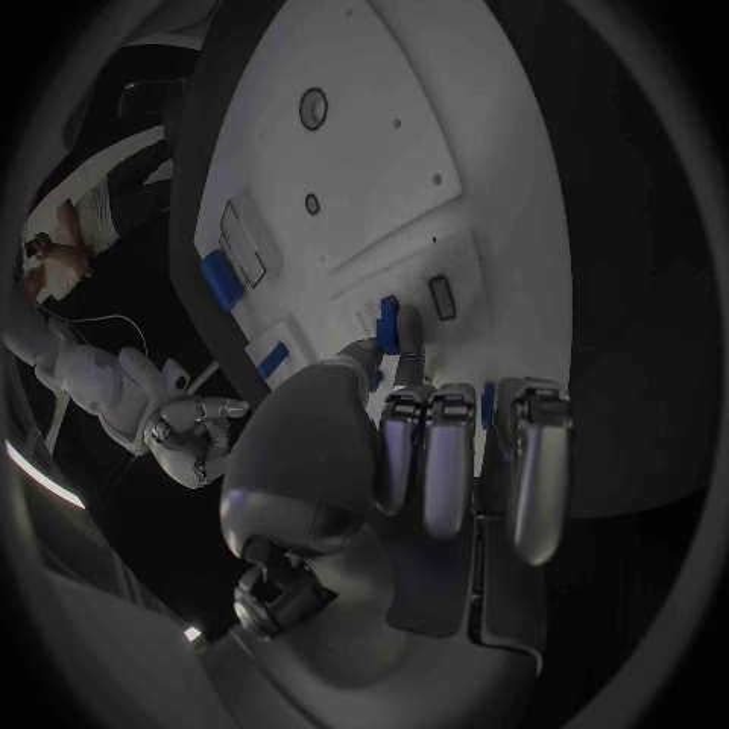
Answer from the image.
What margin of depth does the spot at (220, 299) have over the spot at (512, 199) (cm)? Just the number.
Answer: 13.4
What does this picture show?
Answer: It shows a close view of a robotic hand handling a small blue piece over a light-coloured board with cut-outs.
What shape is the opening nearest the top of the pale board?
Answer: Round
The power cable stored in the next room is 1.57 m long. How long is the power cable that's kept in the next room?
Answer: The power cable in the next room is 1.57 m long.
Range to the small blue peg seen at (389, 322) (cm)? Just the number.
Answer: 12.7
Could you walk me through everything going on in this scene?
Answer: A grey robotic hand reaches over a pale board with holes and slots, with a small blue piece at its fingertips. A few other blue pieces lie on or beside the board. Off to the left, another robotic hand and arm are visible, along with part of a person in the background.
